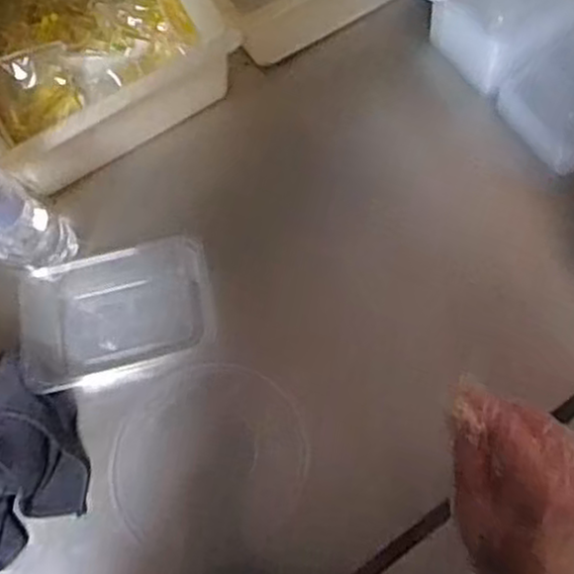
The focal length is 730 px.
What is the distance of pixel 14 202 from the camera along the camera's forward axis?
0.636m

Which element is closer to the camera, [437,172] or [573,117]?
[573,117]

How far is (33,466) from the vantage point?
2.245 feet

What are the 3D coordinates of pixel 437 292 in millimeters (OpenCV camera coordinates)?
(170, 5, 812)

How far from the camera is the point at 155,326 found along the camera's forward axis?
742mm

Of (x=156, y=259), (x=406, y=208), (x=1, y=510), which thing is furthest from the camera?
(x=406, y=208)

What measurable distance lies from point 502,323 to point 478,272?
0.061m

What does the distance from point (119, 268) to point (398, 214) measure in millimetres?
309

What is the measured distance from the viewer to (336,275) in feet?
2.869

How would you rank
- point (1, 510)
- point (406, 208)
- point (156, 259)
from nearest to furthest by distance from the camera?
point (1, 510) < point (156, 259) < point (406, 208)

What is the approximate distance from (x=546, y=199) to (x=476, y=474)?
1.319 feet

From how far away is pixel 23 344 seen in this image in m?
0.698

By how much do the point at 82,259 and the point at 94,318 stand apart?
2.31 inches

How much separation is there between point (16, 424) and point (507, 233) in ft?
1.625

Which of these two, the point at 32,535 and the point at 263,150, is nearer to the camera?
the point at 32,535

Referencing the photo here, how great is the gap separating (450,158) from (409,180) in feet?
0.185

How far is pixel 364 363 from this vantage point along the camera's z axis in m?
0.858

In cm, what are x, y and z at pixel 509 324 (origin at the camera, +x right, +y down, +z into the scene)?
(23.5, 3.9, 75.6)

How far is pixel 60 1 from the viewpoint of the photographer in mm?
831

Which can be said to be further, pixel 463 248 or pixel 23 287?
pixel 463 248

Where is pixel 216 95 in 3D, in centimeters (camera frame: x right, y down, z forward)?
(-7.4, -20.8, 79.5)

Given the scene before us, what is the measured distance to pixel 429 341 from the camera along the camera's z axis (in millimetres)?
817

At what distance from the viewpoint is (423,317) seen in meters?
0.822
